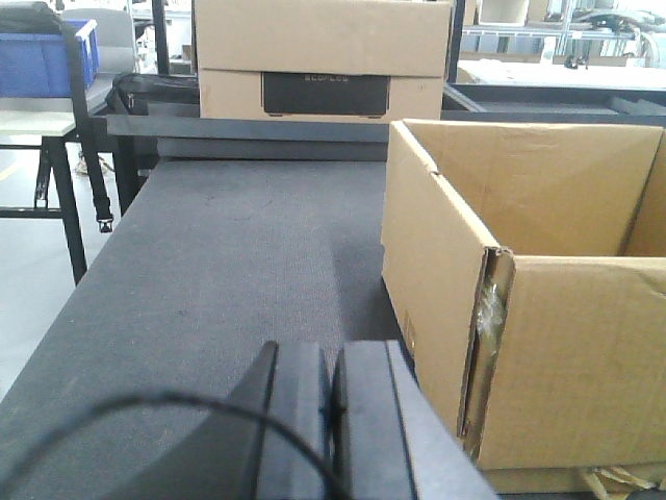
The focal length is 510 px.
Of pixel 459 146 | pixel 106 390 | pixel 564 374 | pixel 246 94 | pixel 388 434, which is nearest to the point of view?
pixel 388 434

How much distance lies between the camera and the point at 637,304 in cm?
29.8

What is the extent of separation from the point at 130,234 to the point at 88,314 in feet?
0.65

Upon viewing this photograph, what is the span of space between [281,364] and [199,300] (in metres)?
0.52

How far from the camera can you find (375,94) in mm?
1085

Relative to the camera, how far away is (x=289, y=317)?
0.57 metres

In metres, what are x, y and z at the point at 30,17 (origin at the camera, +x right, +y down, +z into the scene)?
(-0.783, -0.571, 1.400)

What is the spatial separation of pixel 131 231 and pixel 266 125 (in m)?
0.40

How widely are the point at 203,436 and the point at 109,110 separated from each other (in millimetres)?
1619

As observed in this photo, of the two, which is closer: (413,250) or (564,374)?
(564,374)

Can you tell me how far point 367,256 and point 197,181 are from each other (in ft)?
1.30

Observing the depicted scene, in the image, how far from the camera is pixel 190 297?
1.976 feet

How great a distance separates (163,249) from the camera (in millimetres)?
710

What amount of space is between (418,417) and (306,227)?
710mm

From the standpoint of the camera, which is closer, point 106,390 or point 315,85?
point 106,390

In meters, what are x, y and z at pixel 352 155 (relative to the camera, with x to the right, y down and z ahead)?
(0.067, -0.155, 1.100)

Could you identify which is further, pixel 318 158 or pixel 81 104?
pixel 81 104

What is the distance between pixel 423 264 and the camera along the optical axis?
436 mm

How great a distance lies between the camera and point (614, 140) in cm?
58.2

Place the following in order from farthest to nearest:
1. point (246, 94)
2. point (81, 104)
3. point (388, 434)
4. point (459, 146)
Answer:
point (81, 104) → point (246, 94) → point (459, 146) → point (388, 434)

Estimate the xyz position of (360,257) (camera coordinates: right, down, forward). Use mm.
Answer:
(55, 41, 705)

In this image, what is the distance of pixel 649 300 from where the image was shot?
29.7cm

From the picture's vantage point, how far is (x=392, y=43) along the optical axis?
1.05 m
